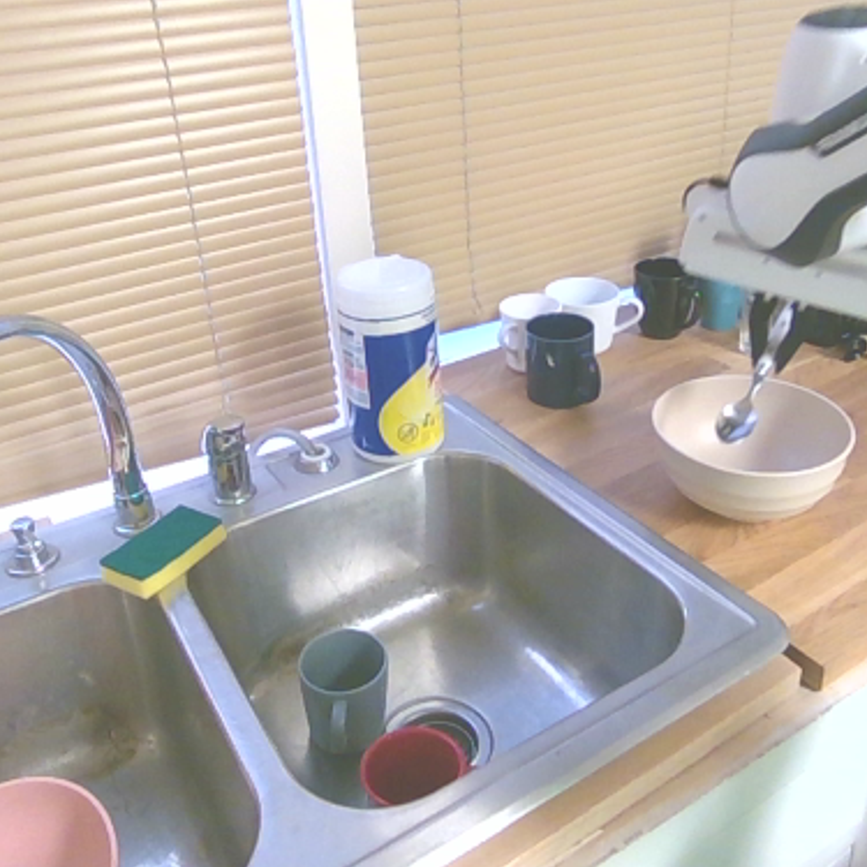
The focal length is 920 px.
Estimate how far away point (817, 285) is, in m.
0.79
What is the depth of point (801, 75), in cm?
67.3
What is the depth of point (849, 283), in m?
0.77
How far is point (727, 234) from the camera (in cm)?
81.1
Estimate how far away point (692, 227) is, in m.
0.82
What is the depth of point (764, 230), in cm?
61.8
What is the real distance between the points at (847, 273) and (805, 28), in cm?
21.7
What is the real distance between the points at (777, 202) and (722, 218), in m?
0.20
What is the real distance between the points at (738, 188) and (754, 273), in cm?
20.7
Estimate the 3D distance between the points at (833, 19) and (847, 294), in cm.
23.6
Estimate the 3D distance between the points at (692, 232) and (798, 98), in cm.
17.2
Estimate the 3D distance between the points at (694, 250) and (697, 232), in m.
0.02
